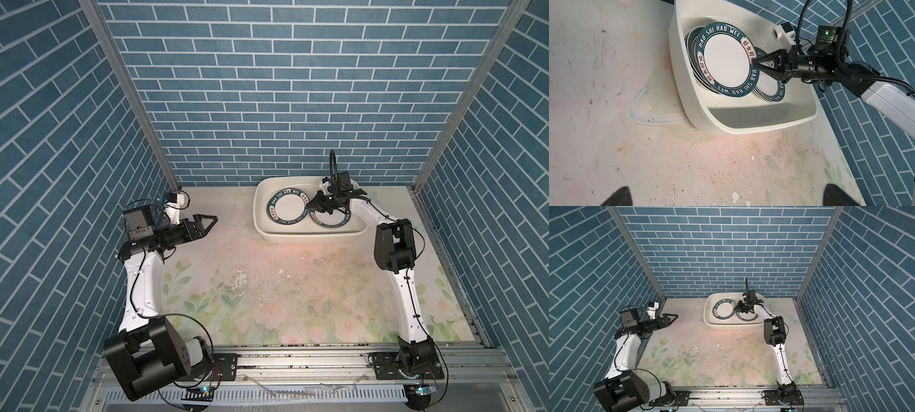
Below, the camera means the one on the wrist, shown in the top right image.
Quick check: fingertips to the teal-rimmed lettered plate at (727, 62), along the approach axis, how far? 38 cm or so.
